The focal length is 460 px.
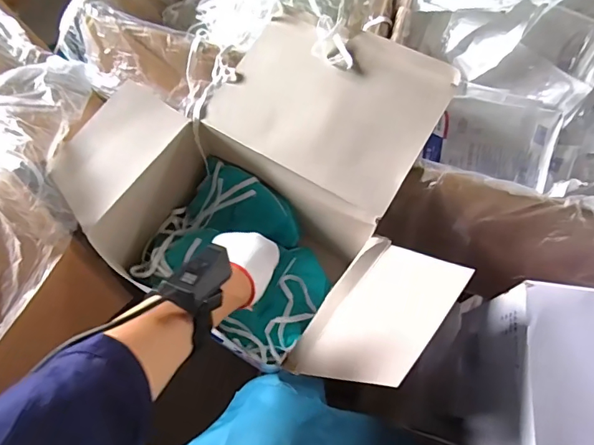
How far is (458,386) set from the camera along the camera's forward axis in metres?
0.659

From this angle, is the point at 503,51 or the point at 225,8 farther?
the point at 225,8

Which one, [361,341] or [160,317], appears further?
[361,341]

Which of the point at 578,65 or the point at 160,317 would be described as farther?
the point at 578,65

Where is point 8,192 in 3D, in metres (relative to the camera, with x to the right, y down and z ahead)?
(-0.306, -0.032, 0.478)

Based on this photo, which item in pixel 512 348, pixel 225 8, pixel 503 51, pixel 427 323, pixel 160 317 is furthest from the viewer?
pixel 225 8

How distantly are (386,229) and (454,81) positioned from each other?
191 mm

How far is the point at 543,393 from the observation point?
18.46 inches

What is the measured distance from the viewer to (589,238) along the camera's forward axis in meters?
0.528

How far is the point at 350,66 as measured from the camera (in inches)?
22.45

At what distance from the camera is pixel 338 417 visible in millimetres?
511

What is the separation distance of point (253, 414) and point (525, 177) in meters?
0.440

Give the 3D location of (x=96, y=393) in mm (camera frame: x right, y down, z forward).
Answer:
(-123, 105, 277)

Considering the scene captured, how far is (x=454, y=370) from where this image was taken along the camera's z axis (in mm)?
689

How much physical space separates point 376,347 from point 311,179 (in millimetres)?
207

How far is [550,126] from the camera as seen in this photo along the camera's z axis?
0.609 m

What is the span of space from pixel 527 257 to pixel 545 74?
24.6cm

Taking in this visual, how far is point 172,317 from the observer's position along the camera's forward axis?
38.0 cm

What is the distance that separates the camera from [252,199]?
0.635 metres

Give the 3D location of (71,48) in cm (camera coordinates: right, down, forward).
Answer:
(-34.5, -26.7, 69.9)

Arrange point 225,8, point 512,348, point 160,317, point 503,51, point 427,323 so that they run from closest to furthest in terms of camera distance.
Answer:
1. point 160,317
2. point 427,323
3. point 512,348
4. point 503,51
5. point 225,8

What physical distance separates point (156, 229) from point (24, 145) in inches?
7.71

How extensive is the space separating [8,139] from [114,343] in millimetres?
334
